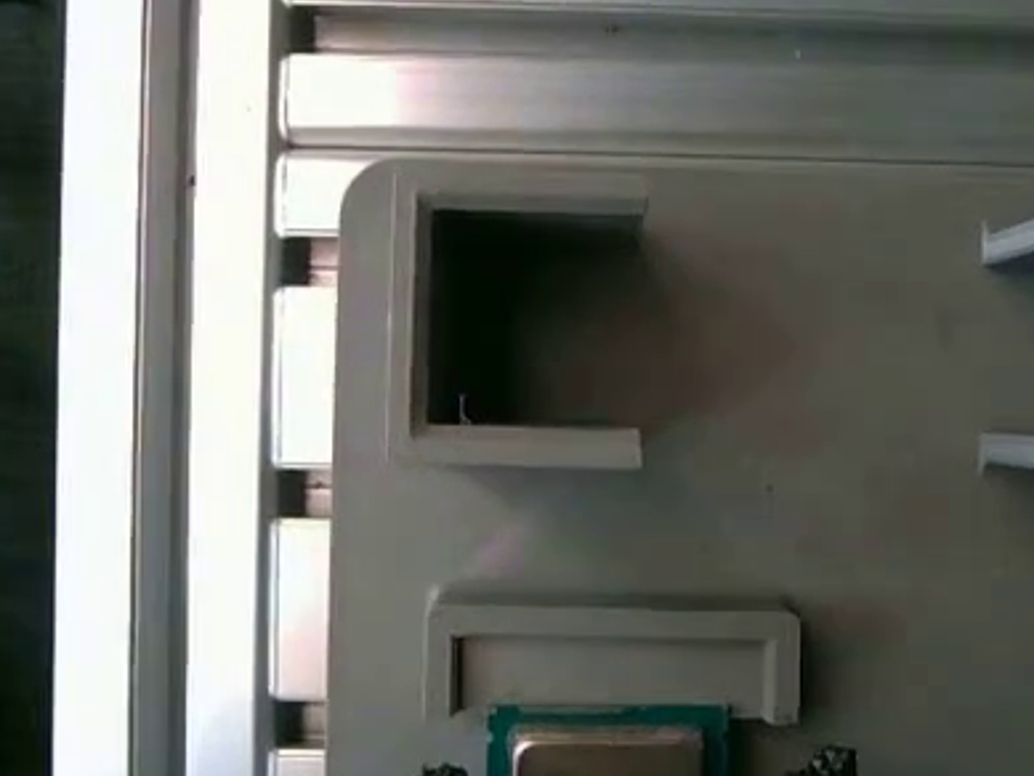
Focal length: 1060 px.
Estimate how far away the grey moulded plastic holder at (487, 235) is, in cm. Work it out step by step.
True size ~ 4.0 cm
Edges: (513, 465), (520, 167)
Apparent size = sqrt((520 - 513)**2 + (465 - 167)**2) = 298 px
Depth = focal length * true size / apparent size = 1060 * 4.0 / 298 = 14.2 cm
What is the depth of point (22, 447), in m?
1.017
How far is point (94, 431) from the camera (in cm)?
18.1
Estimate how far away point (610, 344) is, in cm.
17.6
